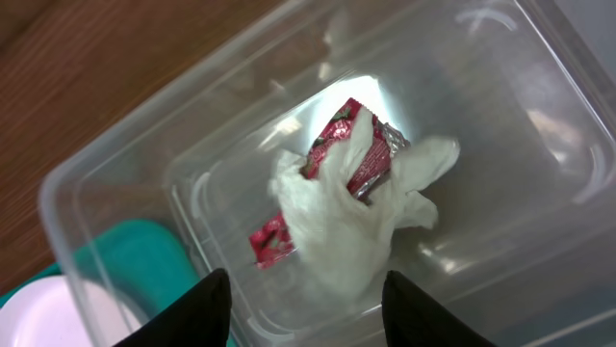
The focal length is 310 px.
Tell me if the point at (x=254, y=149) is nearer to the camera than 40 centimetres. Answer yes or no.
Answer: Yes
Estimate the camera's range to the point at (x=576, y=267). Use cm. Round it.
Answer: Looks like 20 centimetres.
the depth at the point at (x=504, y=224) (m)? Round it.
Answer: The point at (x=504, y=224) sits about 0.21 metres away.
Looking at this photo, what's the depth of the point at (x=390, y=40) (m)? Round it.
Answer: Around 0.22 metres.
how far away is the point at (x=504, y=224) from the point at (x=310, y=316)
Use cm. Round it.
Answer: Roughly 15 centimetres.
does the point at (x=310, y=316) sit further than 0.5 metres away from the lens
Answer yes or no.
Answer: No
